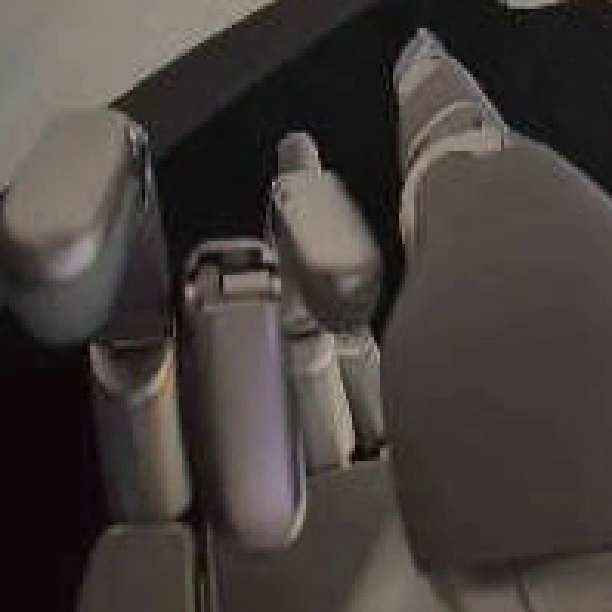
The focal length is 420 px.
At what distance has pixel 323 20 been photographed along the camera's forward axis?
15.93 inches

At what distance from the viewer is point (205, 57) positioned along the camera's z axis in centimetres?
28.6

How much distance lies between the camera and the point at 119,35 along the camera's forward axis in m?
0.183

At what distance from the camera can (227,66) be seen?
32.5cm

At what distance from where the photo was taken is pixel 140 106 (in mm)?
259

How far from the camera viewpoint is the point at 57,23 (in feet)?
0.474

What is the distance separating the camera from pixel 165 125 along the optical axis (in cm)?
31.0

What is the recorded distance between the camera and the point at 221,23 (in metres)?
0.251
